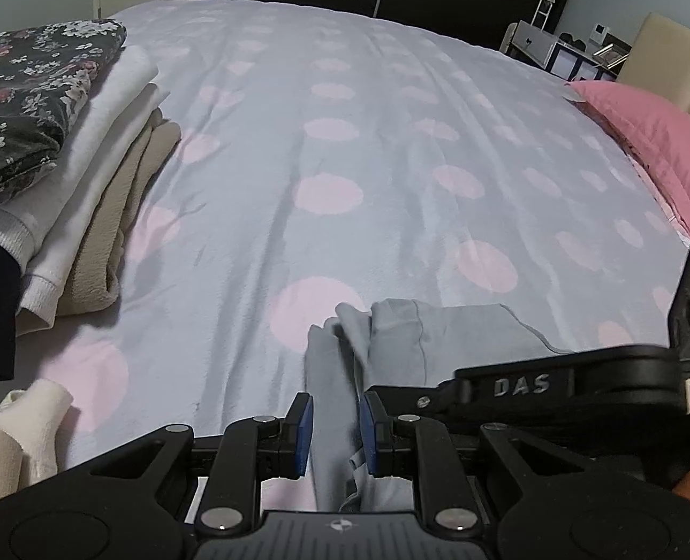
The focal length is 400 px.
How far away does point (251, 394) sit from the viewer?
0.795 feet

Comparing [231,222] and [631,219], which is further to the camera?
[631,219]

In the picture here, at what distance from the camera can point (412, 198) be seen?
0.428 metres

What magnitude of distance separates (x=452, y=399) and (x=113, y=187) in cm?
28.9

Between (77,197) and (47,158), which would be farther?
(77,197)

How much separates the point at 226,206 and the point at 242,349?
153 millimetres

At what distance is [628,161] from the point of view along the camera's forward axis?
82.4 cm

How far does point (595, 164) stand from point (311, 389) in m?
0.787

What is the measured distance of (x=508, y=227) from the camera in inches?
17.37

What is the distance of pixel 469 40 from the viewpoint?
1.958 m

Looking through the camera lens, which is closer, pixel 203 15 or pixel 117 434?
pixel 117 434

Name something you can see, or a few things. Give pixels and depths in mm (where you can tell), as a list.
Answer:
- bed (365, 127): 525 mm
- pink pillow (670, 159)

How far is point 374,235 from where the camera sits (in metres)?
0.369

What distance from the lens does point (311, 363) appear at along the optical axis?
26.3 centimetres

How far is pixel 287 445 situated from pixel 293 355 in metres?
0.173

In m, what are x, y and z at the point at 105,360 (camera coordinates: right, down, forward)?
(-0.162, 0.052, 0.231)

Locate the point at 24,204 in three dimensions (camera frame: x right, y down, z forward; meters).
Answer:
(-0.182, -0.047, 0.170)

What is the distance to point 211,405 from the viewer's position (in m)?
0.230
